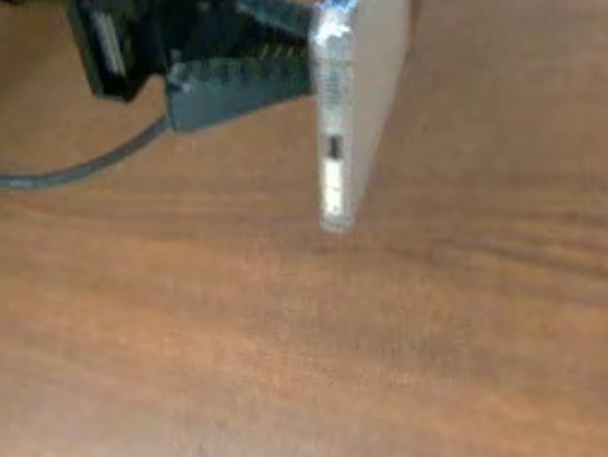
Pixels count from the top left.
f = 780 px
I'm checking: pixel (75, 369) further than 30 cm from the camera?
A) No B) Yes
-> B)
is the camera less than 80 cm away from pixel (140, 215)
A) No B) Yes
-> B)
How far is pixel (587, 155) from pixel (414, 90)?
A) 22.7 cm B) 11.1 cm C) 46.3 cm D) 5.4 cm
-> B)
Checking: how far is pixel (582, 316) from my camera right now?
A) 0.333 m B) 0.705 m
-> A)
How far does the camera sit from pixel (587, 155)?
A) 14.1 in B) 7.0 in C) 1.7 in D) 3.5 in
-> A)
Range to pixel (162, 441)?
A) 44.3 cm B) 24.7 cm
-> A)
